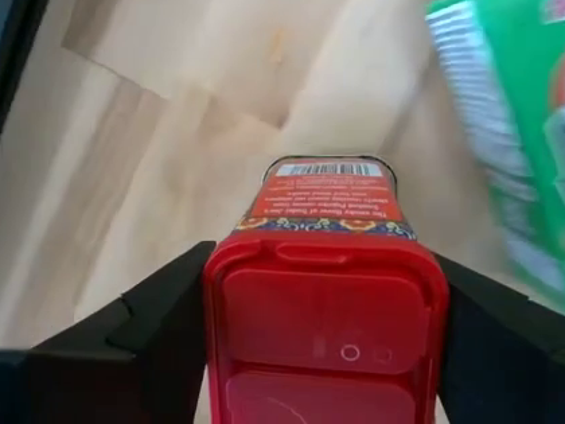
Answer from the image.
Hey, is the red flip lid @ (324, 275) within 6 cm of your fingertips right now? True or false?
true

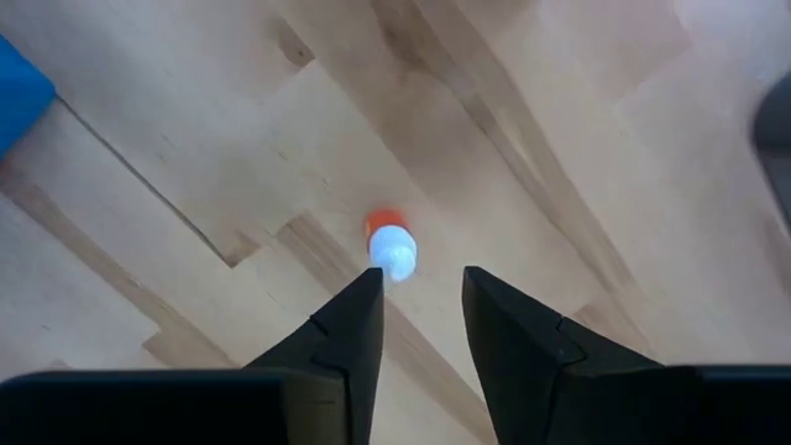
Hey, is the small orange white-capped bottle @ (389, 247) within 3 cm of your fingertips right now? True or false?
false

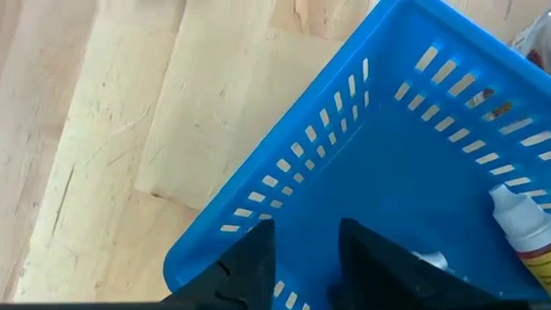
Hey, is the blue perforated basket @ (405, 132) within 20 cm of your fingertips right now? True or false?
true

